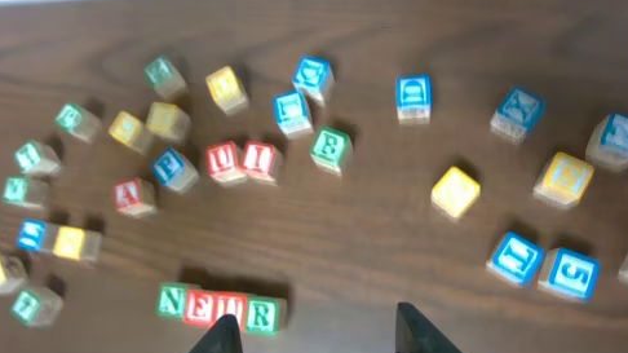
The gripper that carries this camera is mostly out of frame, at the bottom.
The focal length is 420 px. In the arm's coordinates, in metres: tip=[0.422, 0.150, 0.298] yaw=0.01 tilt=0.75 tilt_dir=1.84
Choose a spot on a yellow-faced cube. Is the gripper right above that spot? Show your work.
Yellow-faced cube: pixel (456, 190)
Going straight down, the gripper lands at: (384, 322)
Offset right in the image ≈ 0.068 m
Offset up in the image ≈ 0.108 m
Image right, in the arm's axes = (cos(yaw), sin(yaw)) = (cos(0.01), sin(0.01)) = (1.000, 0.010)
Image up, in the arm's axes = (-sin(yaw), cos(yaw)) = (-0.010, 1.000)
Move = offset right * image right + offset up * image up = 0.068 * (1.000, 0.010) + 0.108 * (-0.010, 1.000) = (0.067, 0.109) m
Goal = tip + move = (0.422, 0.150) + (0.067, 0.109) = (0.489, 0.259) m
Length of the move = sqrt(0.067^2 + 0.109^2) = 0.128 m
Lined up (within 0.02 m)? 0.128 >= 0.02, so no
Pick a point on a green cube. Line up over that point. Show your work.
Green cube: pixel (332, 145)
Going straight down, the gripper lands at: (384, 322)
Offset right in the image ≈ -0.037 m
Offset up in the image ≈ 0.158 m
Image right, in the arm's axes = (cos(yaw), sin(yaw)) = (cos(0.01), sin(0.01)) = (1.000, 0.010)
Image up, in the arm's axes = (-sin(yaw), cos(yaw)) = (-0.010, 1.000)
Move = offset right * image right + offset up * image up = -0.037 * (1.000, 0.010) + 0.158 * (-0.010, 1.000) = (-0.039, 0.158) m
Goal = tip + move = (0.422, 0.150) + (-0.039, 0.158) = (0.383, 0.308) m
Length of the move = sqrt((-0.039)^2 + 0.158^2) = 0.163 m
Lined up before moving (within 0.02 m)? 0.163 >= 0.02, so no
